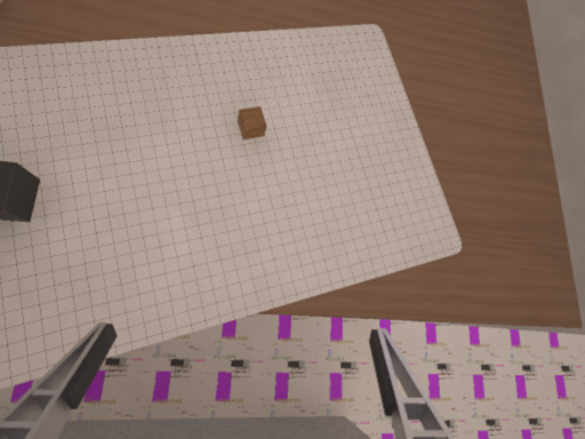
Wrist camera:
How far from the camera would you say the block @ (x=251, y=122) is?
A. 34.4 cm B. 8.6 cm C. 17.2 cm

A

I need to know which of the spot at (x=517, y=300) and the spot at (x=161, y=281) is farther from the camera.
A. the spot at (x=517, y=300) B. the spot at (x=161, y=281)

A

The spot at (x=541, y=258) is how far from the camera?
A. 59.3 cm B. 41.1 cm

B

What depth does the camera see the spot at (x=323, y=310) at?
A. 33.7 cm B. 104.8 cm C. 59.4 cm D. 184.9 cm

A

